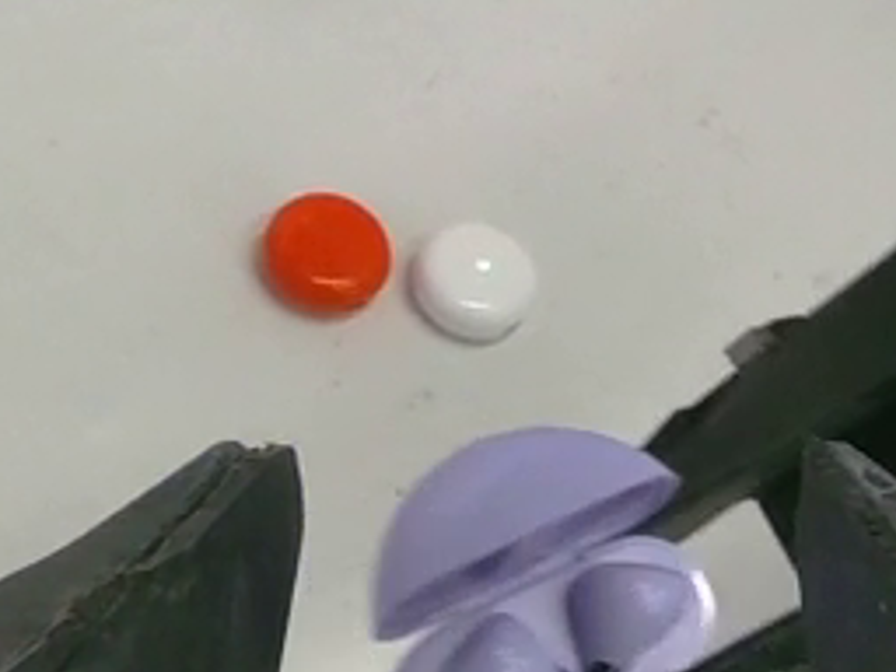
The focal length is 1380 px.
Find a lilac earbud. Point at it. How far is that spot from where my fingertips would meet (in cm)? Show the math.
Where the fingertips would meet: at (537, 471), depth ≈ 14.9 cm
Lilac earbud: at (624, 607), depth ≈ 19.0 cm
Ahead = object depth − fingertip depth = 19.0 − 14.9 = 4.1 cm
Right of the fingertips ≈ 1.2 cm
Down from the fingertips ≈ 2.4 cm
Distance = √(ahead² + right² + down²) = √(4.1² + 1.2² + 2.4²) = 4.9 cm
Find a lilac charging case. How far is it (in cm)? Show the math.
Position in the image: (554, 614)
Edge pixels: (378, 637), (676, 547)
Span in the image = √((676 − 378)² + (637 − 547)²) = 311 px
Actual span ≈ 4.5 cm
Depth = focal length × actual span / span in the image = 1380 × 4.5 / 311 = 20.0 cm
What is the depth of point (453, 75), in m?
0.61
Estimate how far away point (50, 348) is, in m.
0.48
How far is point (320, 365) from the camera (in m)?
0.51
